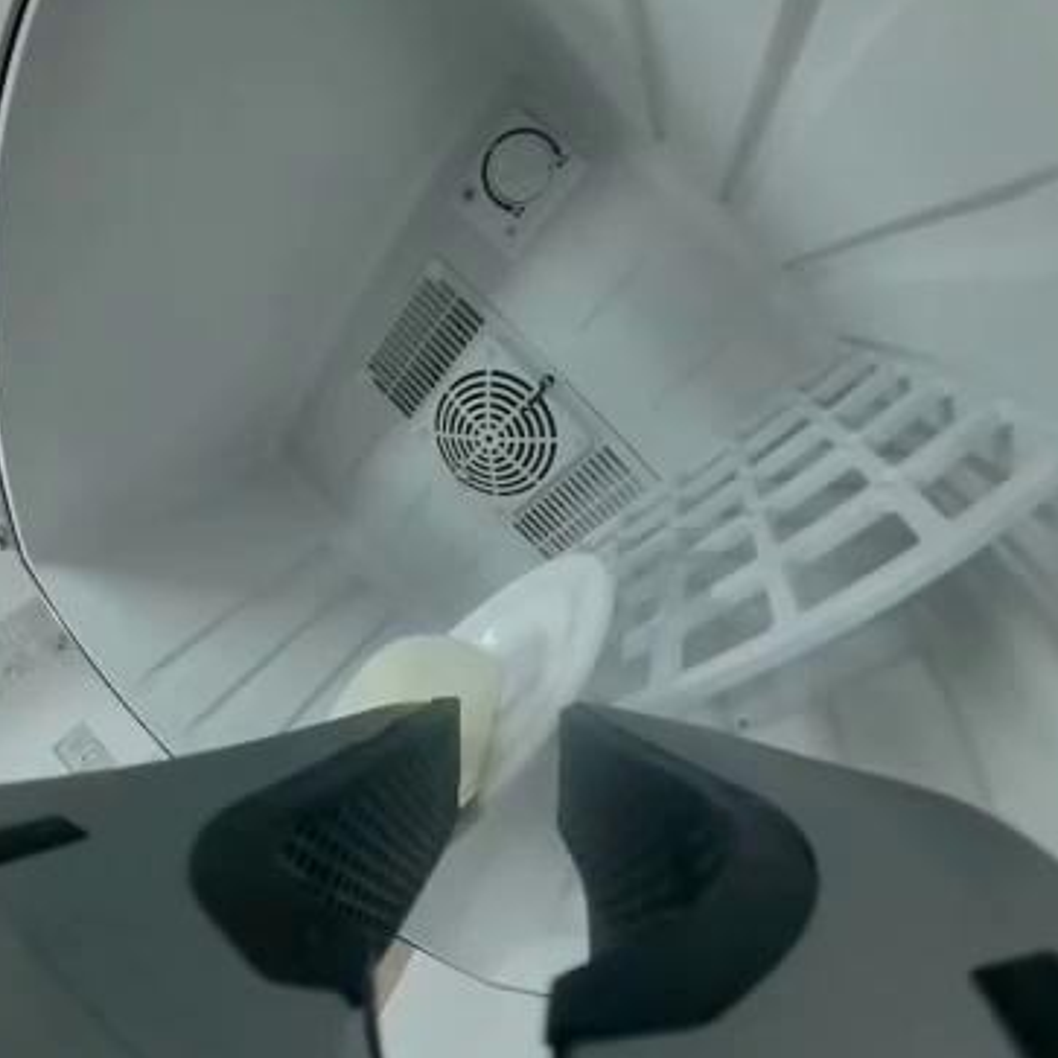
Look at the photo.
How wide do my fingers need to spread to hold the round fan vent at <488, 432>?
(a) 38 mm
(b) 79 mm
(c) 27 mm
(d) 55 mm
(b) 79 mm
